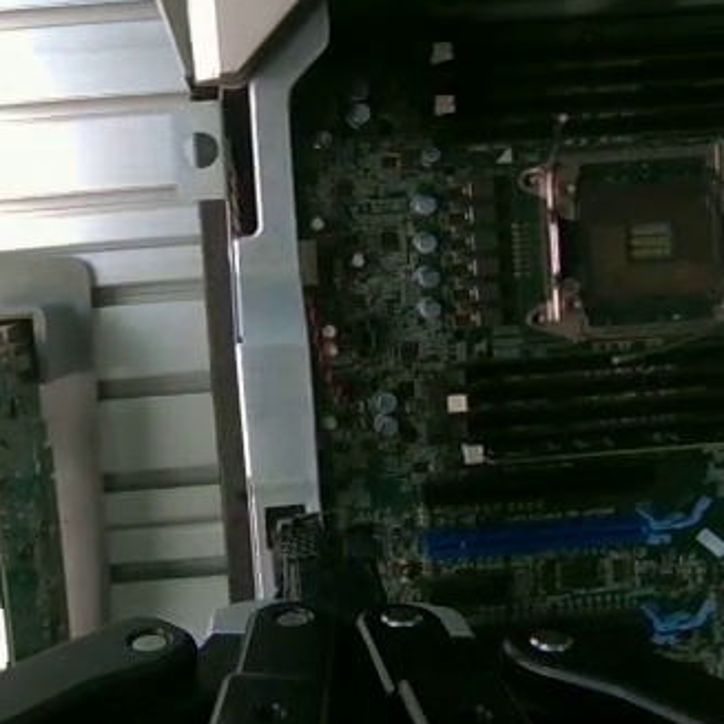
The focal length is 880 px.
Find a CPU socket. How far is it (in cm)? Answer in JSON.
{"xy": [647, 224], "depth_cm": 35.1}
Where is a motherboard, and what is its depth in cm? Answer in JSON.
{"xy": [647, 288], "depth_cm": 35.2}
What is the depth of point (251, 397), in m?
0.203
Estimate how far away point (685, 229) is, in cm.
35.1
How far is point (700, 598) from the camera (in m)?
0.359
